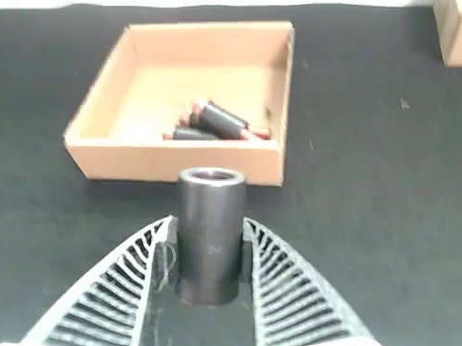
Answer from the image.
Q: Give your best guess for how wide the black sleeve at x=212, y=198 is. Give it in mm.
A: 18 millimetres wide.
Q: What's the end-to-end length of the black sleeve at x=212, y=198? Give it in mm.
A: 40 millimetres, roughly.
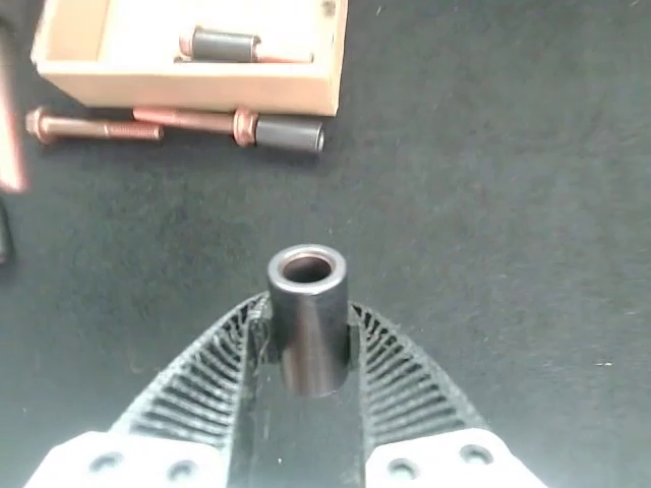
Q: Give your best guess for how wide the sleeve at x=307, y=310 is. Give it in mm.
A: 19 millimetres wide.
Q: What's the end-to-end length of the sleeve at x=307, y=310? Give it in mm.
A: 41 millimetres, roughly.
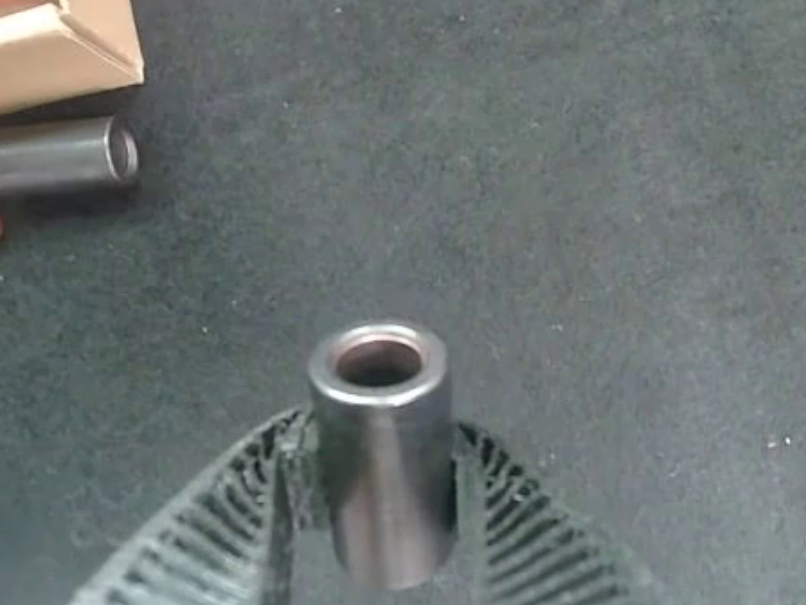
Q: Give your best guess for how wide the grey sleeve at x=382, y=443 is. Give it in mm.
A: 19 millimetres wide.
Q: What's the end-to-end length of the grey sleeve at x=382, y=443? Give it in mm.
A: 40 millimetres, roughly.
